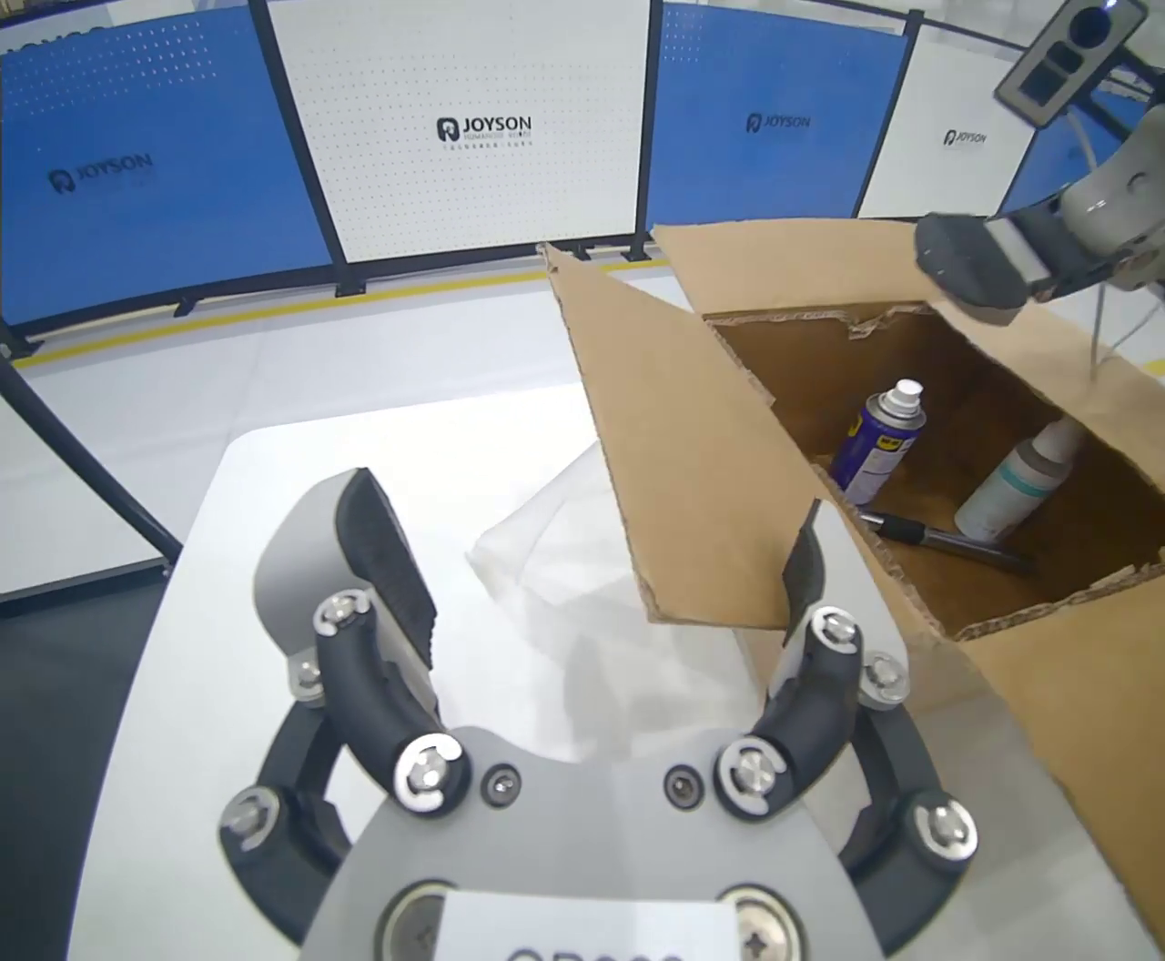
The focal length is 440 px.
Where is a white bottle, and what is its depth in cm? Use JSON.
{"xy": [1017, 487], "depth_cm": 30.6}
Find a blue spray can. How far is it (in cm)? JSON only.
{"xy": [887, 434], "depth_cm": 31.9}
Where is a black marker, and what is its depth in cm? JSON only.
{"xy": [946, 542], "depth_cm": 34.0}
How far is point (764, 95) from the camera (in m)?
2.053
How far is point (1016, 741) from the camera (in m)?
0.258
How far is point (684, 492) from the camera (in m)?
0.144
